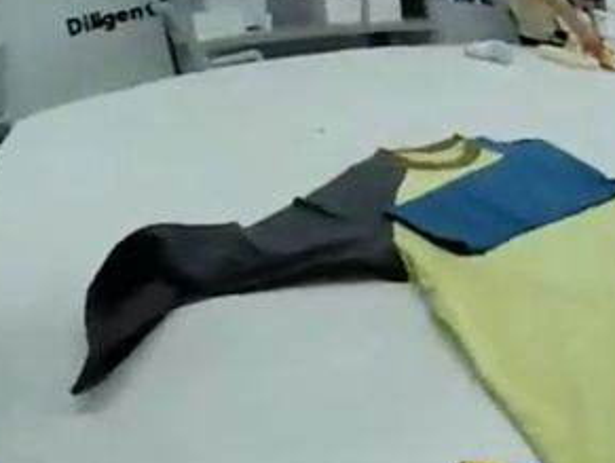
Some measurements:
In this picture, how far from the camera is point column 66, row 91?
222.3 cm.
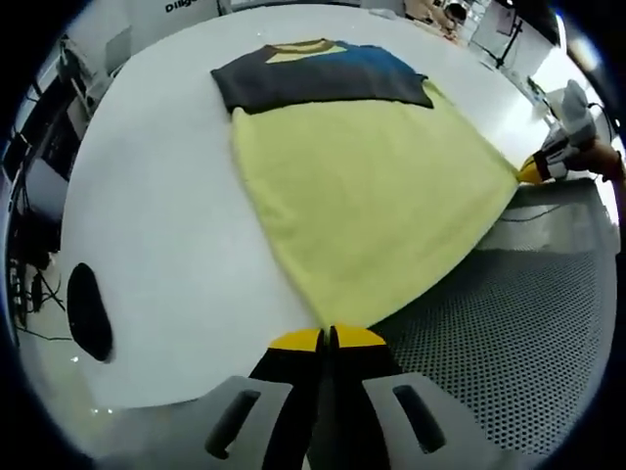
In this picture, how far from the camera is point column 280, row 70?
21.8 cm.
